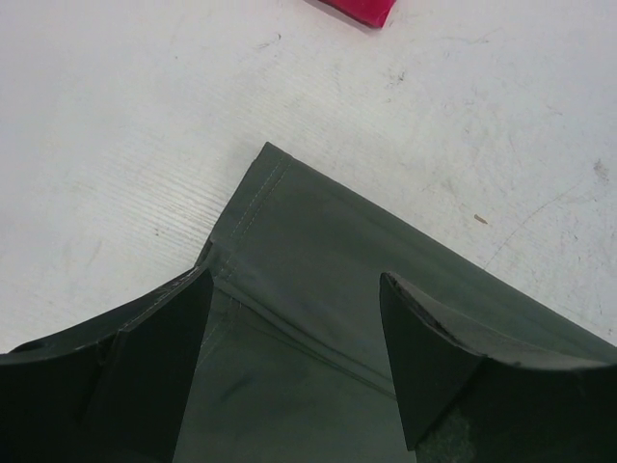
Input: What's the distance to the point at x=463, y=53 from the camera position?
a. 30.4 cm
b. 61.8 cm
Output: a
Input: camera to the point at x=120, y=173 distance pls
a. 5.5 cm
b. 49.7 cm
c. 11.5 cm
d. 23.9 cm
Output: d
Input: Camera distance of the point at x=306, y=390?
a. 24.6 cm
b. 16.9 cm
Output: a
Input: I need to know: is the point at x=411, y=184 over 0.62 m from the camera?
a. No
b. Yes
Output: a
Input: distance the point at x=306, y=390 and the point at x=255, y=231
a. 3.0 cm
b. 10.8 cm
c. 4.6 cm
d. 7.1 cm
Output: b
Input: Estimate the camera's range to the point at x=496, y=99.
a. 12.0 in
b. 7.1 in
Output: a
